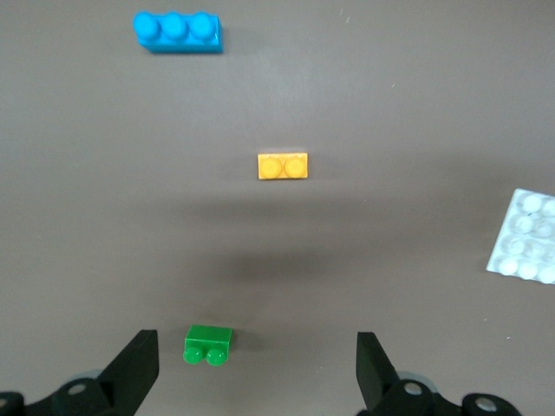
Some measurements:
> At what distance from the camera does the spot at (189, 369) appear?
Close to 53.0cm.
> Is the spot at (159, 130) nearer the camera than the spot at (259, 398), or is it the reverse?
I'd say the spot at (159, 130).
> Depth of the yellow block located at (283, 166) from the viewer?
Roughly 42.6cm from the viewpoint.
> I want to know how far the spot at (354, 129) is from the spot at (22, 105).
Looks like 43.8cm.
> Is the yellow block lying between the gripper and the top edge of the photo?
Yes, it is.
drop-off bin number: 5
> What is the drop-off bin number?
The drop-off bin number is 5.
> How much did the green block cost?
I can't tell its price from the photo.
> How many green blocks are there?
There is one green block.
